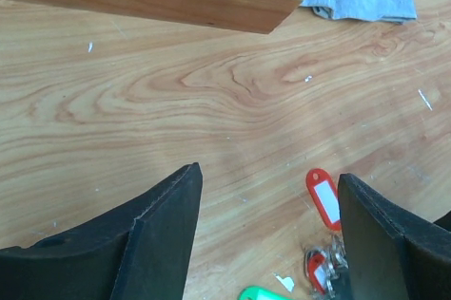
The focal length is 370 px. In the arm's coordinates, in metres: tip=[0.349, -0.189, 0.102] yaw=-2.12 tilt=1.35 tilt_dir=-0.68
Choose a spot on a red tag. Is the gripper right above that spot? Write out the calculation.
Red tag: at (319, 182)
Going straight down, the gripper lands at: (191, 217)
Error right in the image ~ 0.094 m
Error up in the image ~ 0.039 m
Image right, in the arm's axes = (cos(yaw), sin(yaw)) = (cos(-2.12), sin(-2.12)) = (-0.522, -0.853)
Image up, in the arm's axes = (-sin(yaw), cos(yaw)) = (0.853, -0.522)
Move = error right * image right + error up * image up = 0.094 * (-0.522, -0.853) + 0.039 * (0.853, -0.522) = (-0.016, -0.101) m
Target = tip + move = (0.349, -0.189) + (-0.016, -0.101) = (0.333, -0.290) m
Distance to move = sqrt((-0.016)**2 + (-0.101)**2) = 0.102 m
Lined up (within 0.02 m)? 0.102 >= 0.02, so no
